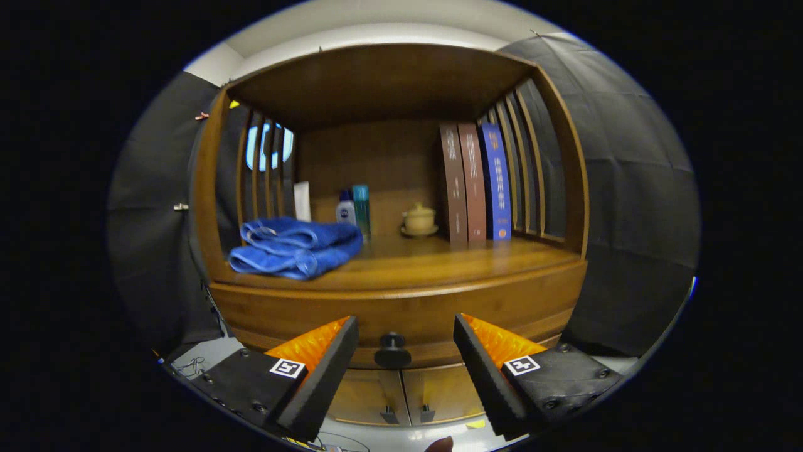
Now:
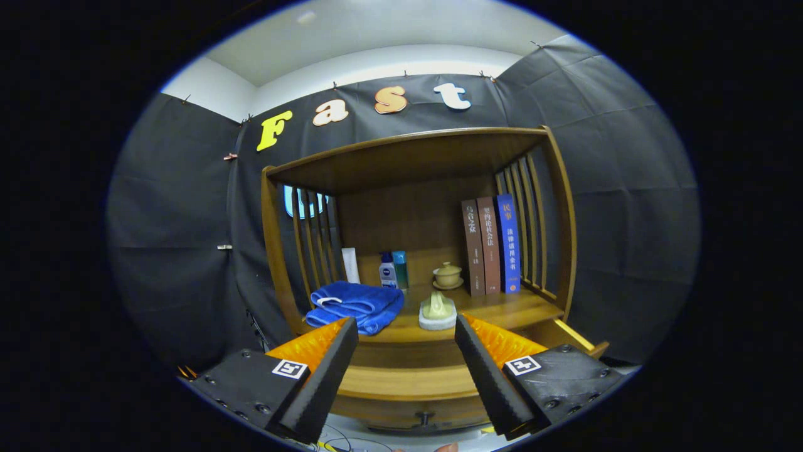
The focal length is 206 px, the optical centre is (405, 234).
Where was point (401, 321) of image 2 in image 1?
[356, 265]
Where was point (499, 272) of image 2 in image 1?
[484, 210]
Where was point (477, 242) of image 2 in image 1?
[458, 171]
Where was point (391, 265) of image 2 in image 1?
[351, 204]
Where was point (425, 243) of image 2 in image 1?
[392, 184]
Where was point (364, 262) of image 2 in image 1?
[319, 204]
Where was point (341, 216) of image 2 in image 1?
[299, 154]
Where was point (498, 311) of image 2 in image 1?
[485, 255]
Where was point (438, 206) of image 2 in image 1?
[411, 145]
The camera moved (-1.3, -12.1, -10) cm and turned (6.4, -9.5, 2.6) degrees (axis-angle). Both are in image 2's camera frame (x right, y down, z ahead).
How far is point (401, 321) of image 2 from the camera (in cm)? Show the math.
Same point in image 1: (356, 265)
Lens distortion: too large to triangulate
Depth by eye ≈ 38.9 cm
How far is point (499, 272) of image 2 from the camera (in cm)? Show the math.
Same point in image 1: (484, 210)
Lens distortion: too large to triangulate
Depth by eye ≈ 44.9 cm
